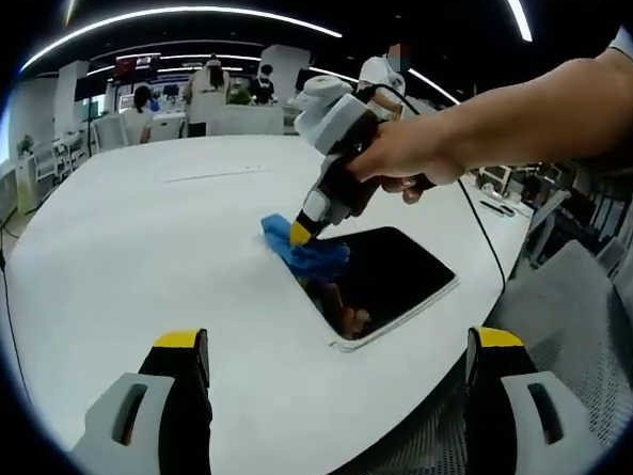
1. Give the range difference of the surface at [281, 313] relative to the surface at [300, 408]. [centimeters]
Approximately 8.5 centimetres.
2. The surface at [281, 313] and the surface at [254, 338]: distance? [centimeters]
The distance is about 4.4 centimetres.
3. How far does the surface at [282, 64] sit from the surface at [215, 113]? [centimeters]
Roughly 431.3 centimetres in a straight line.
4. Along the viewing direction, how far away is the surface at [282, 64]? [centimeters]
Roughly 400.2 centimetres.
5. which one closer to camera, the surface at [277, 301] or the surface at [215, 113]?
The closer one is the surface at [277, 301].
6. Report the depth value at the surface at [254, 338]. [centimeters]
It's 19.9 centimetres away.
